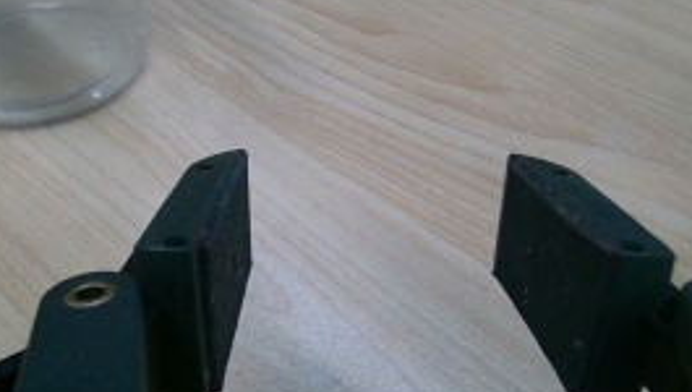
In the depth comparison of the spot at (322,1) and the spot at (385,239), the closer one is the spot at (385,239).
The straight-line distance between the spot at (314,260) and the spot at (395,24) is 5.0 inches.
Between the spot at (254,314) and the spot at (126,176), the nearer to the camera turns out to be the spot at (254,314).
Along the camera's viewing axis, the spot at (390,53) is 8.9 inches out.
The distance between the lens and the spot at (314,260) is 6.1 inches.
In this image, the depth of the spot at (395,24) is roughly 9.4 inches.
